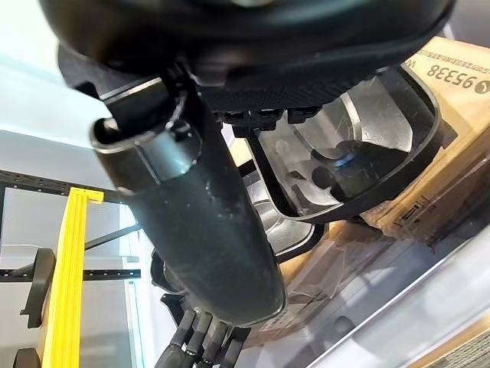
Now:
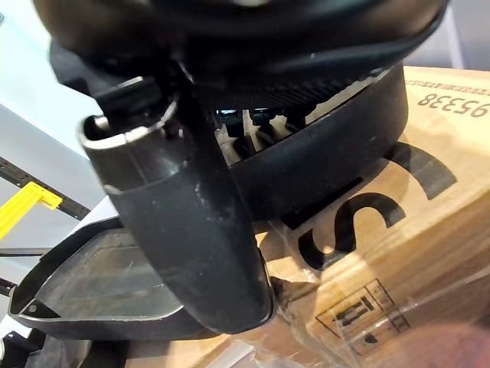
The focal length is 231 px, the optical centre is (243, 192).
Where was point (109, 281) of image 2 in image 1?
hidden
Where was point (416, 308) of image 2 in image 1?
[439, 200]
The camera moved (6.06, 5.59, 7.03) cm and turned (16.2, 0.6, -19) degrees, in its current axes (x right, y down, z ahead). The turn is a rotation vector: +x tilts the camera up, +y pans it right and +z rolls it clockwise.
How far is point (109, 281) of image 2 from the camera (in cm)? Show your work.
In image 1: hidden, so can't triangulate
Depth by eye ≈ 21.0 cm
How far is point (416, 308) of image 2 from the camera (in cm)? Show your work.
In image 1: (439, 200)
Lens distortion: small
Corrected for the turn = (439, 200) rotated by (-16.2, -0.6, 19) degrees = (427, 337)
Disparity in y = 337 - 308 = 29 px
Pixels from centre = 337 - 192 = 145 px
Depth = (focal length × move down - pixels from centre × move ahead) / disparity = (231 × 5.59 - 145 × 7.03) / 29 = (1291.29 - 1019.35) / 29 = 271.94 / 29 = 9.4 cm
